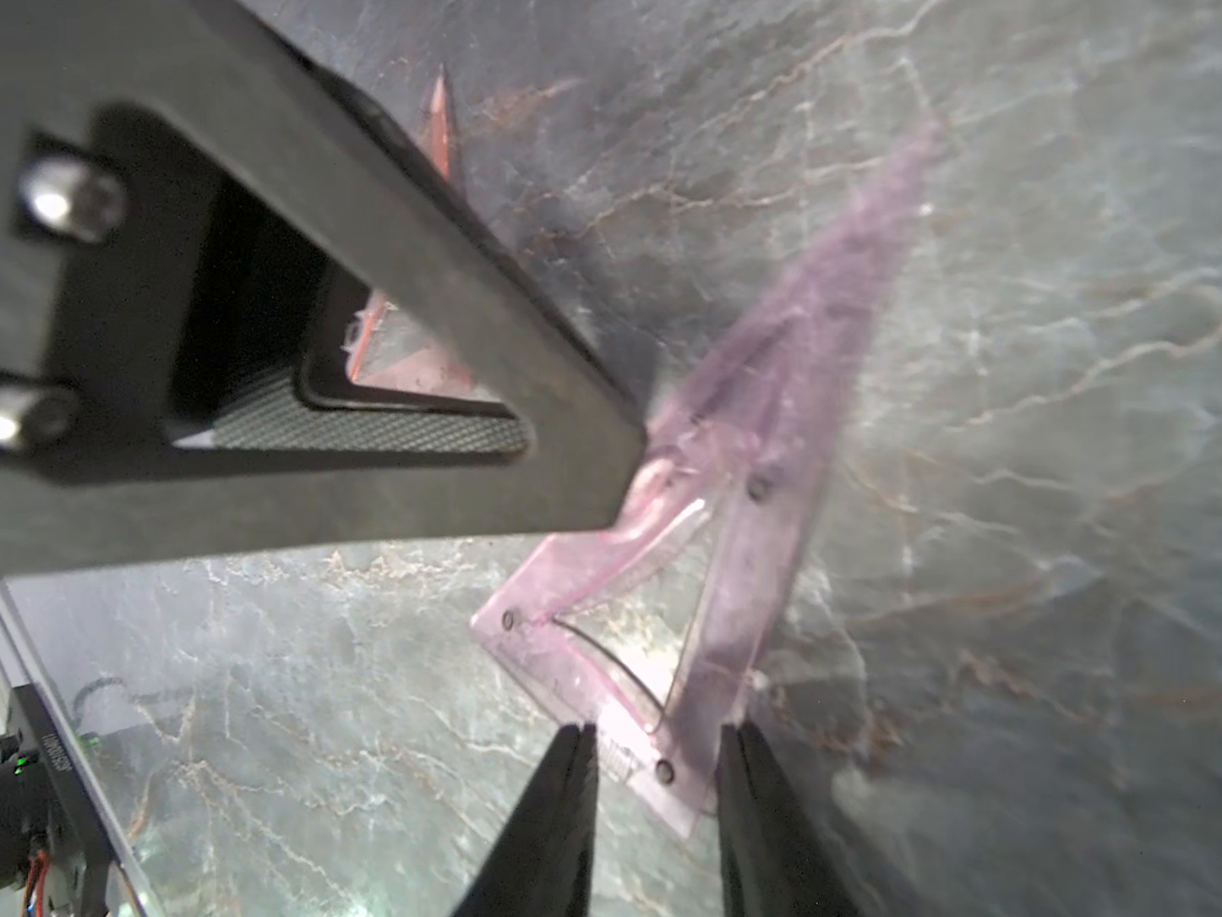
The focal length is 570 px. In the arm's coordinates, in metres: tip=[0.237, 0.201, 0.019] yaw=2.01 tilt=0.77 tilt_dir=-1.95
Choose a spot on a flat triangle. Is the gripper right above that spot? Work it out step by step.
Flat triangle: pixel (750, 508)
Going straight down, the gripper lands at: (687, 740)
Error right in the picture ≈ 0.013 m
Error up in the picture ≈ 0.039 m
Picture right, in the arm's axes = (cos(yaw), sin(yaw)) = (cos(2.01), sin(2.01)) = (-0.425, 0.905)
Picture up, in the arm's axes = (-sin(yaw), cos(yaw)) = (-0.905, -0.425)
Move = error right · picture right + error up · picture up = 0.013 · (-0.425, 0.905) + 0.039 · (-0.905, -0.425) = (-0.041, -0.005) m
Goal = tip + move = (0.237, 0.201) + (-0.041, -0.005) = (0.196, 0.196) m
Distance to move = √((-0.041)² + (-0.005)²) = 0.041 m
Lined up (within 0.02 m)? 0.041 ≥ 0.02, so no
